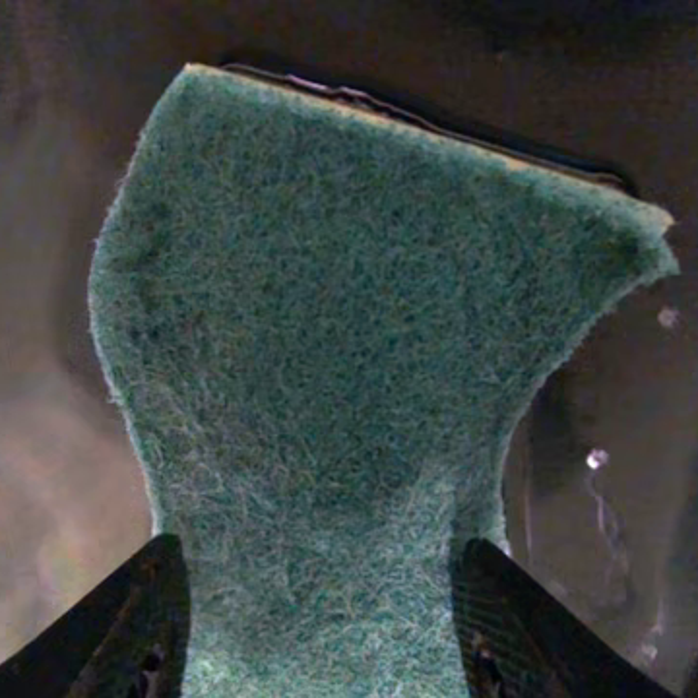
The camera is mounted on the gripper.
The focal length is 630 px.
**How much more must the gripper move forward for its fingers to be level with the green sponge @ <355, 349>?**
The green sponge @ <355, 349>: 2.2cm.

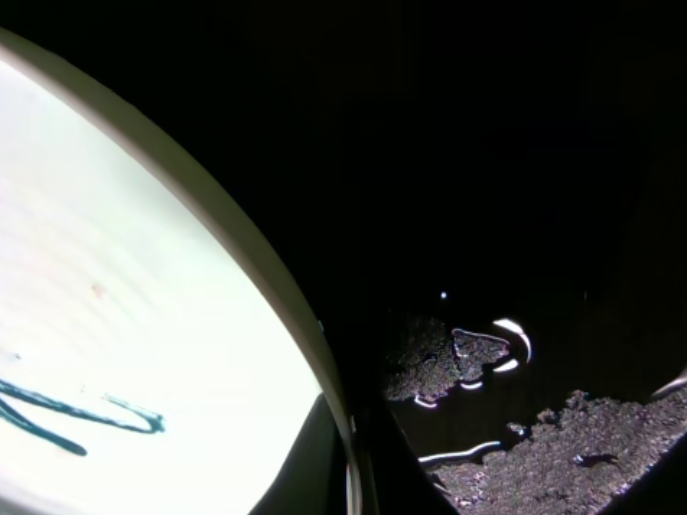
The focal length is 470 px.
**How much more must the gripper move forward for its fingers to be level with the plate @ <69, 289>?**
The plate @ <69, 289>: 2.3cm.

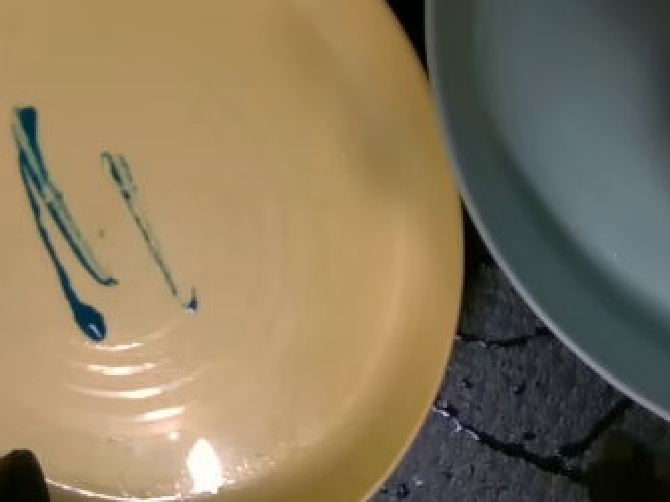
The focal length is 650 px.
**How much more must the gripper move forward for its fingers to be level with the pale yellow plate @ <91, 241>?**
The pale yellow plate @ <91, 241>: 8.7cm.

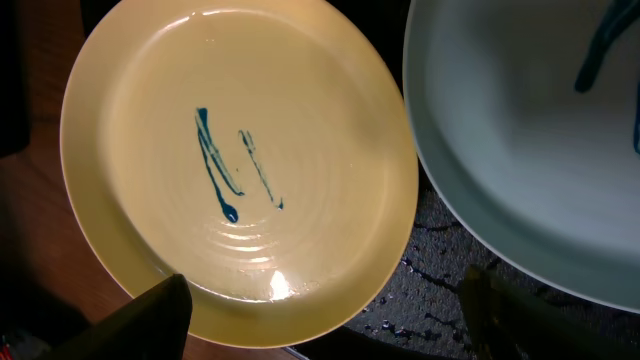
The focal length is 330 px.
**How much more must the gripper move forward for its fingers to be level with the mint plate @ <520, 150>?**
The mint plate @ <520, 150>: 5.5cm.

